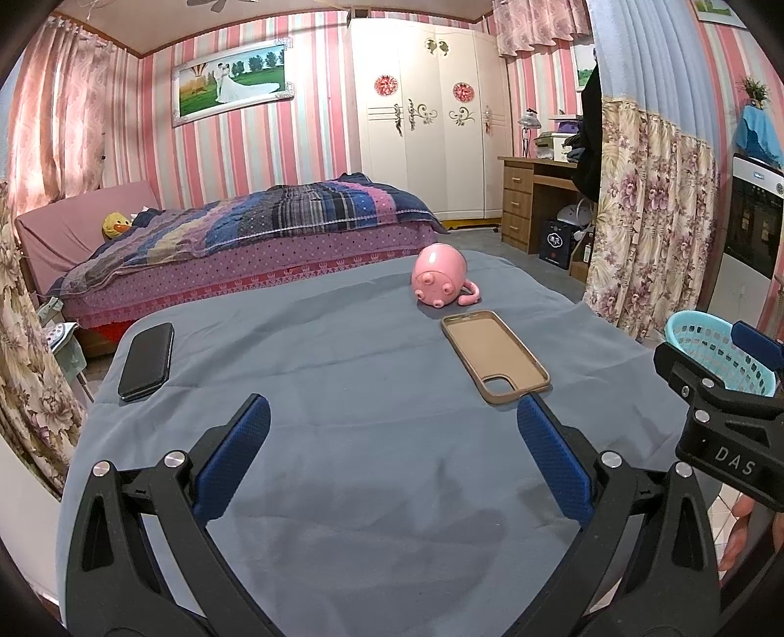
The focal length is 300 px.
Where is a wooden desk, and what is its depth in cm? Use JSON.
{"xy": [534, 196], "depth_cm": 192.9}
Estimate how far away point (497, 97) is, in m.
2.335
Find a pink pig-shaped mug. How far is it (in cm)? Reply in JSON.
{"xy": [439, 277], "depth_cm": 39.8}
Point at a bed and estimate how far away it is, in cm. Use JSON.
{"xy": [235, 231], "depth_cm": 113.4}
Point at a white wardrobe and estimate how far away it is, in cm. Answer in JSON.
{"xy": [427, 123], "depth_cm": 233.9}
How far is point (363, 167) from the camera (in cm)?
238.9
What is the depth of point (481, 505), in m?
0.172
